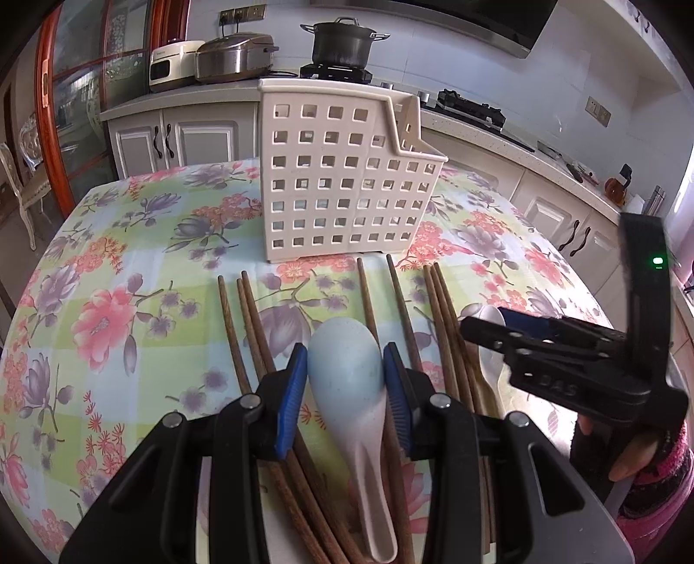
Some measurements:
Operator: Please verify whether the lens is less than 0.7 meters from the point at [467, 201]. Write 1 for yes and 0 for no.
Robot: 1
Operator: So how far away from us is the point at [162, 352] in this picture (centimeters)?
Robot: ~15.5 centimeters
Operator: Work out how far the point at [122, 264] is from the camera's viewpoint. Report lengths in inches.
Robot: ~7.9 inches
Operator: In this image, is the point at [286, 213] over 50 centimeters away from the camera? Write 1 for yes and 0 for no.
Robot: 0
